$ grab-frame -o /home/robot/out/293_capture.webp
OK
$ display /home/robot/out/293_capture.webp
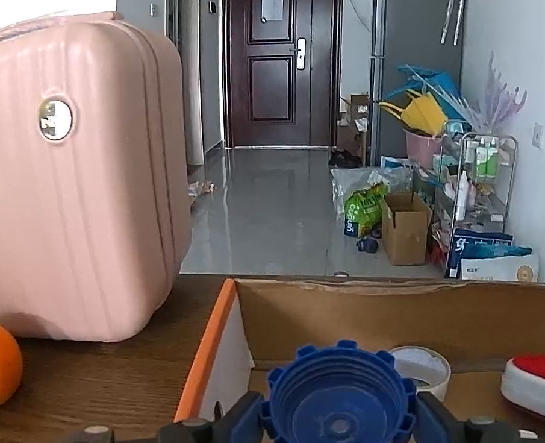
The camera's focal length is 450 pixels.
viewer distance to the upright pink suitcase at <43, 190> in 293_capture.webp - 0.28 m
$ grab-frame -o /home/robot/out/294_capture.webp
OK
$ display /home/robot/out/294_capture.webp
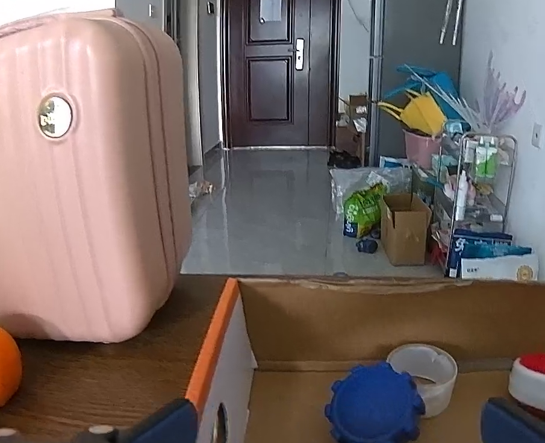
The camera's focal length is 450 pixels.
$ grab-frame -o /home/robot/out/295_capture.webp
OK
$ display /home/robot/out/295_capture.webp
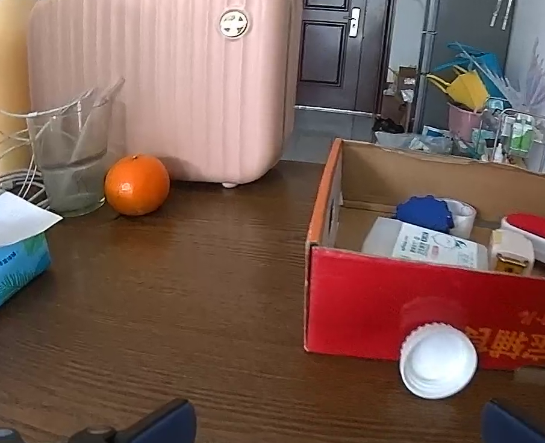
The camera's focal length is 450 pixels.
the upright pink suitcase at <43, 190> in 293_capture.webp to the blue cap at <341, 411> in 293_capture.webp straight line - 0.24 m
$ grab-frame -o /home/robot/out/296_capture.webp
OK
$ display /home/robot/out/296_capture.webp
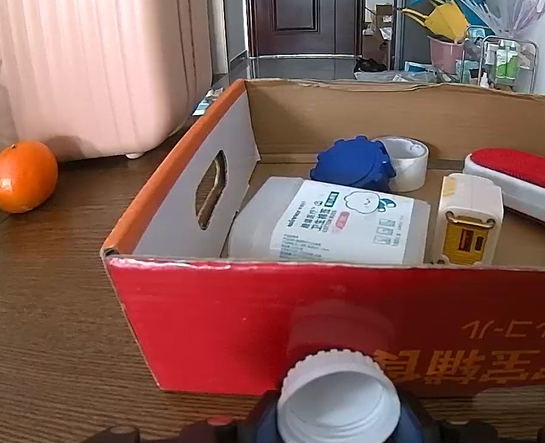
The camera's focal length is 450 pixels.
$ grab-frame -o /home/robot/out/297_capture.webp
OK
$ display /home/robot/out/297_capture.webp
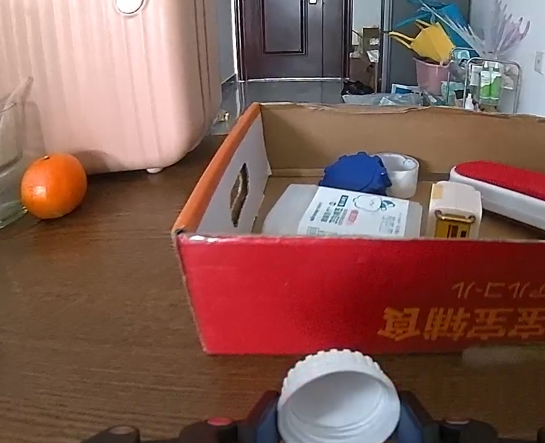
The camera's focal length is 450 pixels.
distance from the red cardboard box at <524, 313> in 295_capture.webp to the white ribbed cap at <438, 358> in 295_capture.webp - 0.06 m
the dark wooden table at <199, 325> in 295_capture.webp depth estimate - 0.28 m
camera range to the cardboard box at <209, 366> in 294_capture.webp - 0.20 m
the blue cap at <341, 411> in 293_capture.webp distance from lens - 0.14 m
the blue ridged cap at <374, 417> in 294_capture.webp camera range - 0.21 m
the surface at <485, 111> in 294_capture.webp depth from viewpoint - 2.13 m
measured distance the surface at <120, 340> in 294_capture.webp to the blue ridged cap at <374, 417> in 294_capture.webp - 0.20 m
